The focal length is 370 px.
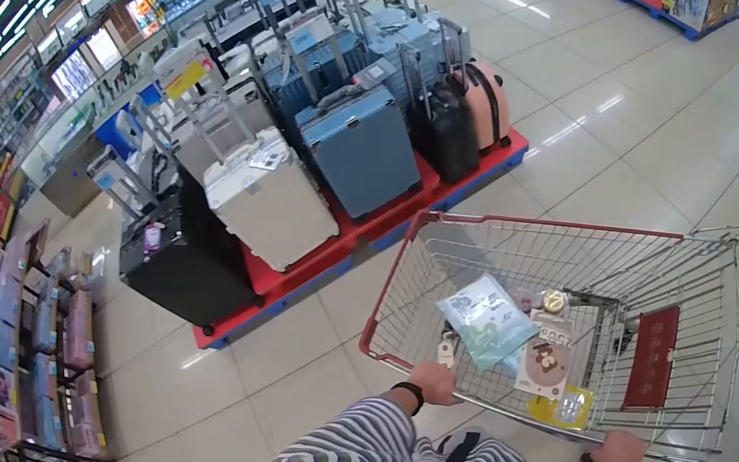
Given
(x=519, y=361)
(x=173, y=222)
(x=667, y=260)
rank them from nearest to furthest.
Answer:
(x=667, y=260), (x=519, y=361), (x=173, y=222)

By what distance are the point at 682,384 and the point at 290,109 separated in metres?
1.472

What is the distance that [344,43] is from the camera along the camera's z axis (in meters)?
1.326

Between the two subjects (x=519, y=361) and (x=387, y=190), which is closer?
(x=519, y=361)

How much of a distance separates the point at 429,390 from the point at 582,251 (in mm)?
519

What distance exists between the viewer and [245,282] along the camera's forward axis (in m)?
1.614

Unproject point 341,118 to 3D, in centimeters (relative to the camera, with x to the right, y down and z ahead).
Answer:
(-10.3, -37.5, 120.3)

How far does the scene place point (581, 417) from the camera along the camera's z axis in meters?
0.841

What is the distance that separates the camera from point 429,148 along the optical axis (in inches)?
63.23

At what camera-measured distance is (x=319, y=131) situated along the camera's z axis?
47.72 inches

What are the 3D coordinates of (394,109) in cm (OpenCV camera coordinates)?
(7.7, -41.4, 121.3)

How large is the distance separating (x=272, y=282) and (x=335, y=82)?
914 millimetres

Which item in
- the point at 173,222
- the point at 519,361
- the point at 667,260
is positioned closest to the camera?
the point at 667,260

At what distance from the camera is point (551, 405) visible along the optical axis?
854 mm

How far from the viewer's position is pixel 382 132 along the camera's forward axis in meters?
1.246

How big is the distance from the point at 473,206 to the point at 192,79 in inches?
54.11

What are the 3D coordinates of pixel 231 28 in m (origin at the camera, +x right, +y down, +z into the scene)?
(-1.309, -1.717, 2.746)

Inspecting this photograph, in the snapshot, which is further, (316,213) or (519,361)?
(316,213)

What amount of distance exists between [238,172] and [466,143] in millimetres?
1013

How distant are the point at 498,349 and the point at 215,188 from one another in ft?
3.359

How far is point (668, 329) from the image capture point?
2.138 feet

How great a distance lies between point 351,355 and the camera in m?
1.656
